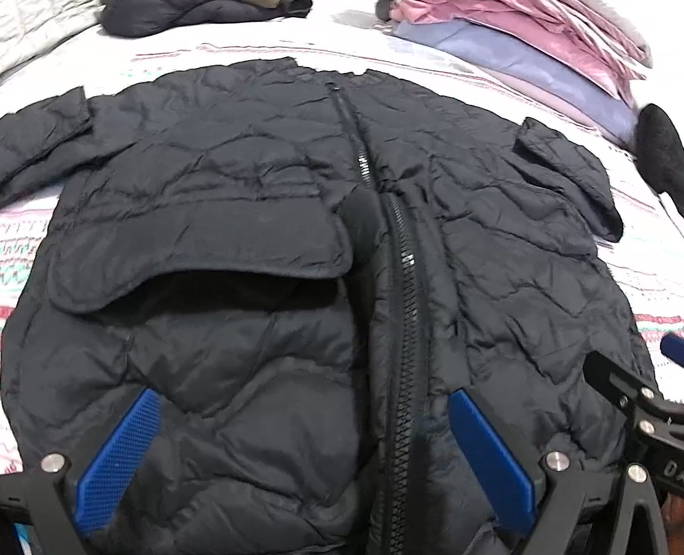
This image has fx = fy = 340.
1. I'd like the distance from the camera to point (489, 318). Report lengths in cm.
20.7
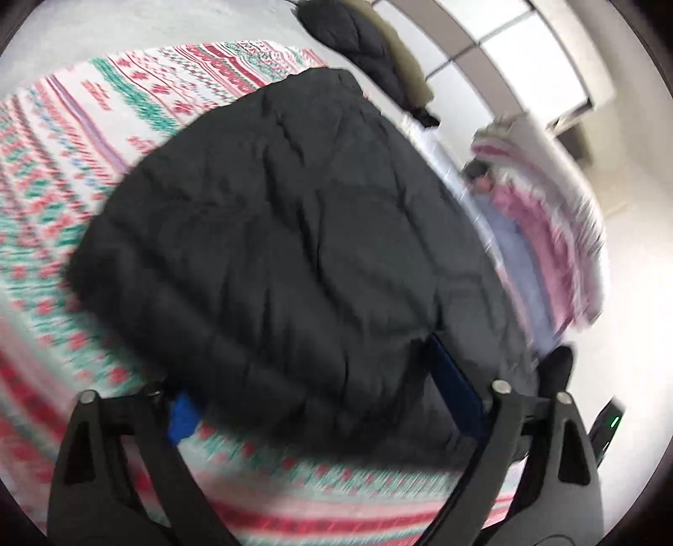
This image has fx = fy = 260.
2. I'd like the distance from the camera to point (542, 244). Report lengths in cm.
65.5
